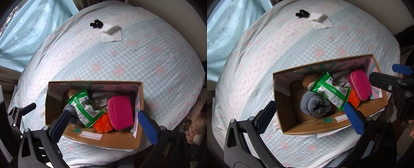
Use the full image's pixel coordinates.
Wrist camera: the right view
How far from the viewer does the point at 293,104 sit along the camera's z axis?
26.8 cm

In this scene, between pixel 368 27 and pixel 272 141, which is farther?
pixel 368 27

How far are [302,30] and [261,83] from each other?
12.64 inches

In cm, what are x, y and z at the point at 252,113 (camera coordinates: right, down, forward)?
(-28.0, 16.6, 28.5)

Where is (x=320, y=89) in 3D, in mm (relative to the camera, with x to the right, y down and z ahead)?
(25, 26, 198)

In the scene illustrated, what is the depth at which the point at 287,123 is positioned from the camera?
0.639ft

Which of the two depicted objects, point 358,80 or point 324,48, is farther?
point 324,48

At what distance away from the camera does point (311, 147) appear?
9.06 inches

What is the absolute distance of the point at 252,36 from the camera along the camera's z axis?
38.3cm

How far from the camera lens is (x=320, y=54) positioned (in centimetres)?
31.1

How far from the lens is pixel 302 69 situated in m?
0.210

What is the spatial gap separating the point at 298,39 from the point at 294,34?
0.138 feet

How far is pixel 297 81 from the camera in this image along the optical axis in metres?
0.284

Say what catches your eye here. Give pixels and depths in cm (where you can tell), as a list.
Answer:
- orange pom-pom [353,98]: 20.4 cm
- black hair tie [302,13]
- green wipes pack [329,89]: 19.3 cm
- grey fuzzy roll [316,105]: 19.9 cm
- checked bed cover [271,51]: 34.1 cm
- pink zip pouch [359,84]: 20.5 cm

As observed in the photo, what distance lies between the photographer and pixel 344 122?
0.164 m

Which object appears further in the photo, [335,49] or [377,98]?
[335,49]

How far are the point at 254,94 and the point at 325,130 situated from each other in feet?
1.126

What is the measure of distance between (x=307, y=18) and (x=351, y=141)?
63.6cm
